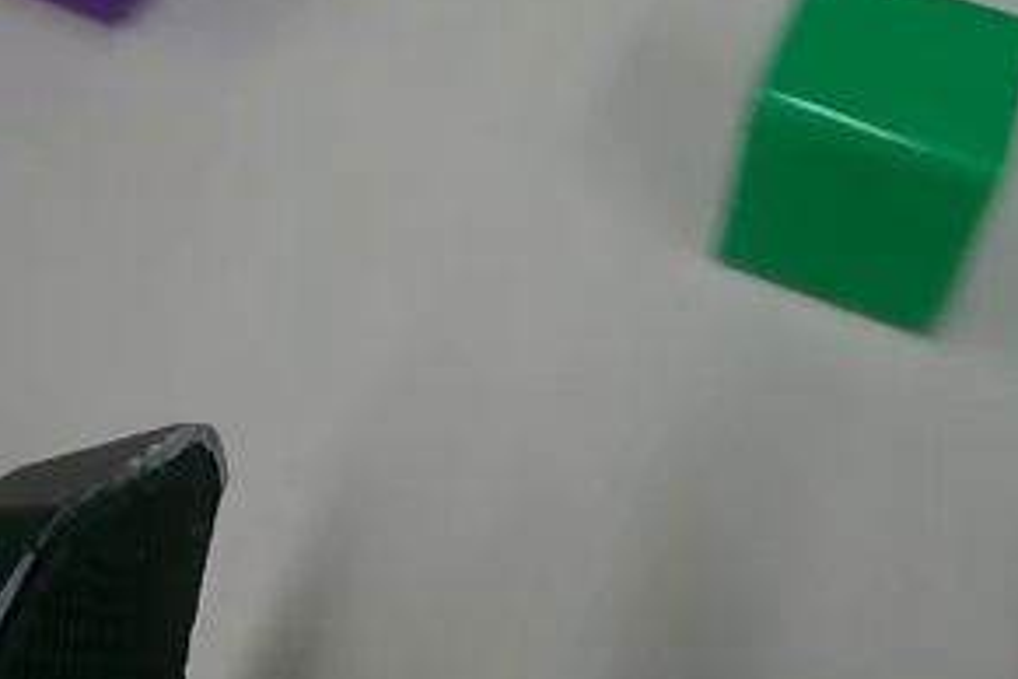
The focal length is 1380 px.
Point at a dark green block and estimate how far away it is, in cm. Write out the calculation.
Position in the image: (879, 141)
Edges: (755, 103), (997, 184)
Size in pixels = √((997 - 755)² + (184 - 103)²) = 255 px
Real size ≈ 2.7 cm
Depth = focal length × real size / size in pixels = 1380 × 2.7 / 255 = 14.6 cm
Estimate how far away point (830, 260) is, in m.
0.162
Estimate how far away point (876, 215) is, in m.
0.154
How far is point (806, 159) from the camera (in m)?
0.152
